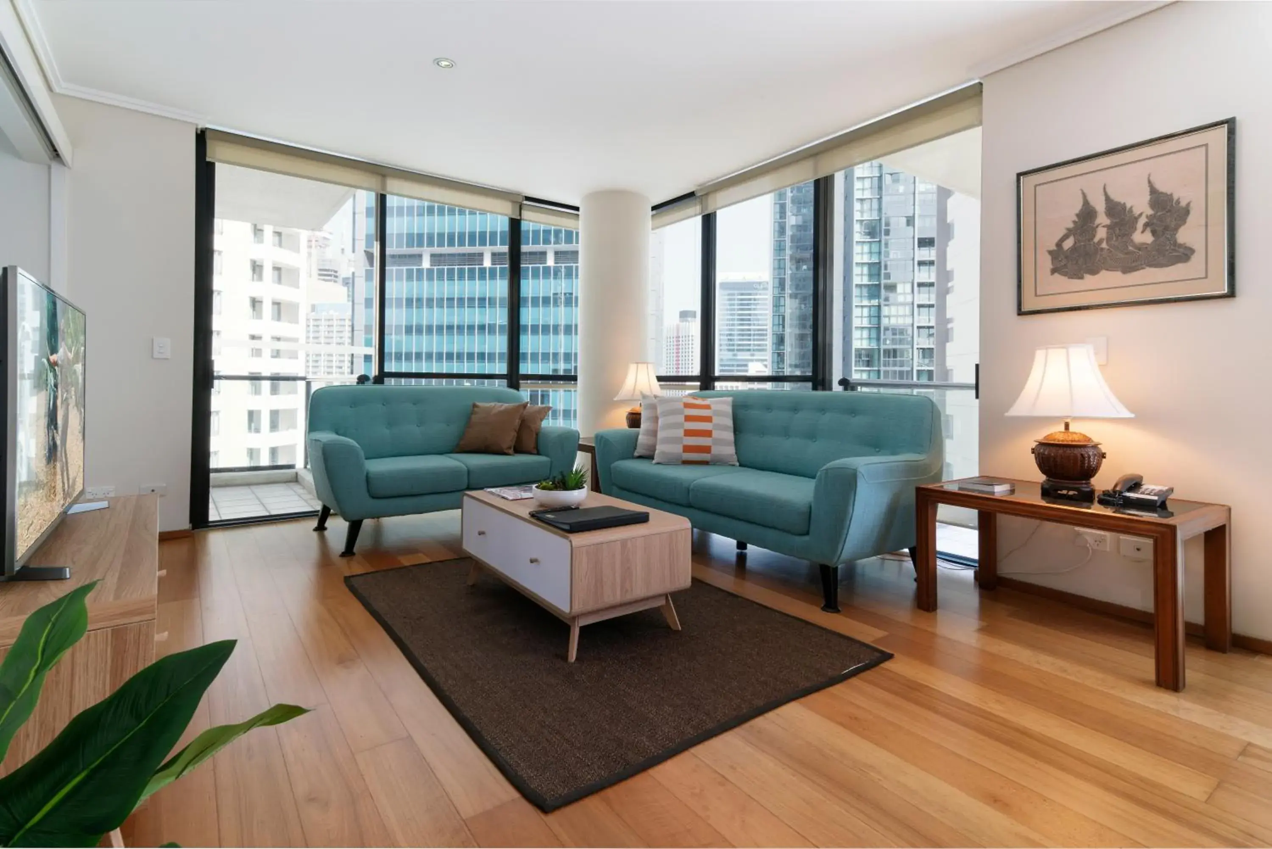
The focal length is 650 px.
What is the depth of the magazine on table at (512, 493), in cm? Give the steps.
Edge pixels: (484, 489), (534, 486)
Physical span parallel to the image plane ≈ 21.4 cm
Span in pixels = sqrt((534 - 484)^2 + (489 - 486)^2) = 50 px
Distance from the camera = focal length * physical span / span in pixels = 650 * 21.4 / 50 = 278.2 cm
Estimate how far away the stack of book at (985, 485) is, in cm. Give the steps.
Edge pixels: (956, 482), (1014, 490)
Physical span parallel to the image plane ≈ 22.5 cm
Span in pixels = sqrt((1014 - 956)^2 + (490 - 482)^2) = 59 px
Distance from the camera = focal length * physical span / span in pixels = 650 * 22.5 / 59 = 247.9 cm
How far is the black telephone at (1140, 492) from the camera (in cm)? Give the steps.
Edge pixels: (1098, 495), (1166, 504)
Physical span parallel to the image plane ≈ 22.9 cm
Span in pixels = sqrt((1166 - 1098)^2 + (504 - 495)^2) = 69 px
Distance from the camera = focal length * physical span / span in pixels = 650 * 22.9 / 69 = 215.7 cm
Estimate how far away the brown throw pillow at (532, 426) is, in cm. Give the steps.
Edge pixels: (538, 404), (523, 453)
Physical span parallel to the image plane ≈ 32.5 cm
Span in pixels = sqrt((538 - 523)^2 + (453 - 404)^2) = 51 px
Distance from the camera = focal length * physical span / span in pixels = 650 * 32.5 / 51 = 414.2 cm
